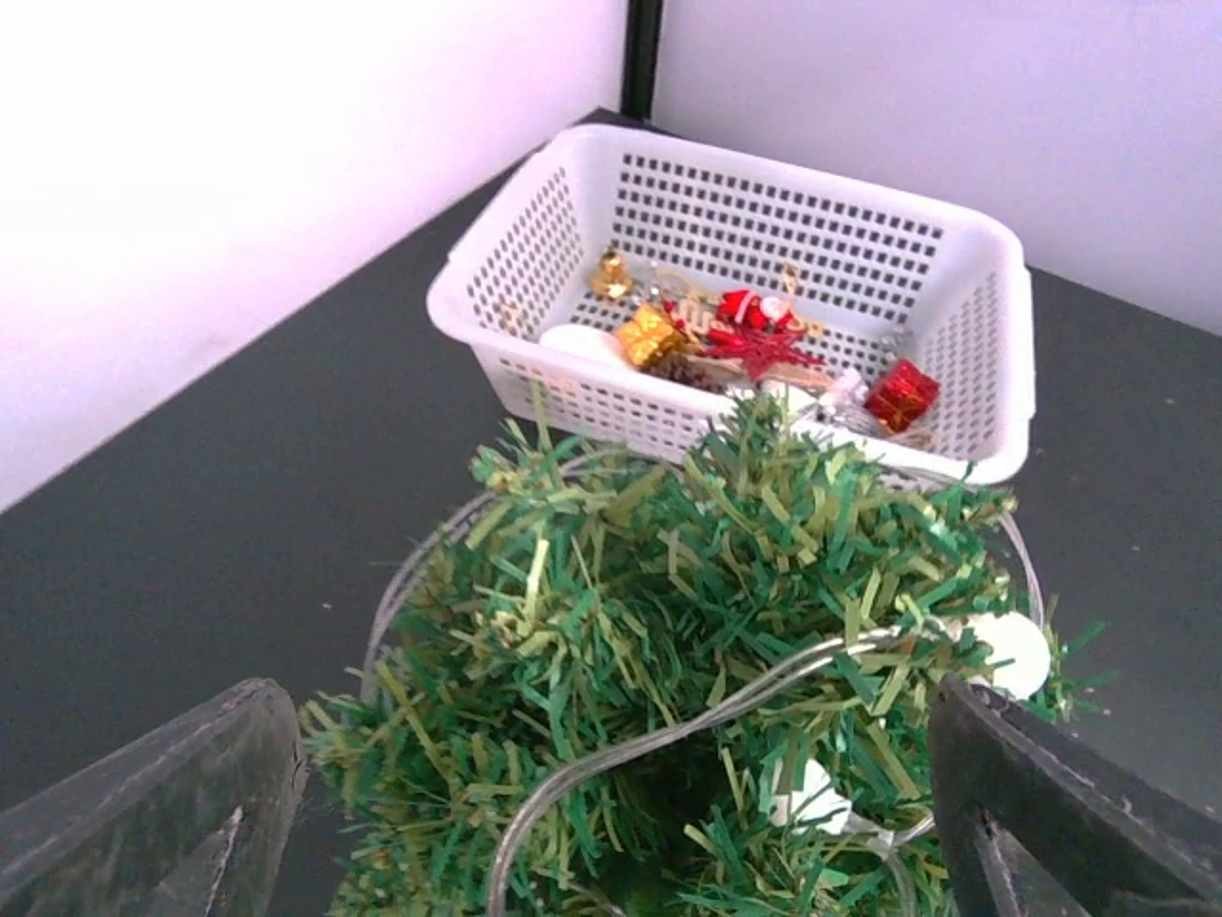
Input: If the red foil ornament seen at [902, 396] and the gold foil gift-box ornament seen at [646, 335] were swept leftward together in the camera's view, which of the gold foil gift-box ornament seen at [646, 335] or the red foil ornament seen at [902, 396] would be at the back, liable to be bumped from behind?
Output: The red foil ornament.
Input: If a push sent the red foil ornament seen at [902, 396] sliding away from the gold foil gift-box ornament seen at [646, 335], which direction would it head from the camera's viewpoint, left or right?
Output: Right.
